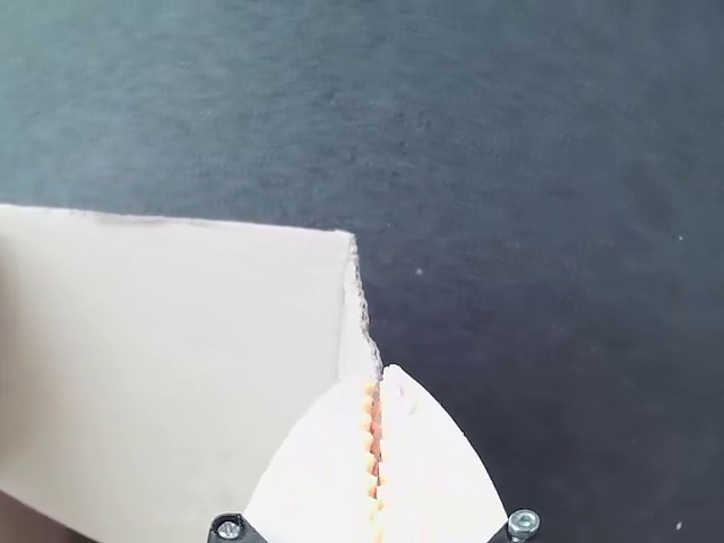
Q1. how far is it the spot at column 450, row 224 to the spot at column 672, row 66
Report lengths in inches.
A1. 6.1 in

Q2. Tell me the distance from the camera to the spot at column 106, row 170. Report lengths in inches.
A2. 13.5 in

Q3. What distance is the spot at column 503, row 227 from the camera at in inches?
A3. 11.1 in

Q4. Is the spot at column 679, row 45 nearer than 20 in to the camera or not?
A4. yep

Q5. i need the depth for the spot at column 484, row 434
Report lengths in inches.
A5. 10.4 in

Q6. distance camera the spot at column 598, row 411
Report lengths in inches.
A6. 10.0 in

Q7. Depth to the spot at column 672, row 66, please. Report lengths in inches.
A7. 11.0 in

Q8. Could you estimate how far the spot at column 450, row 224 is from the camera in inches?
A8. 11.3 in

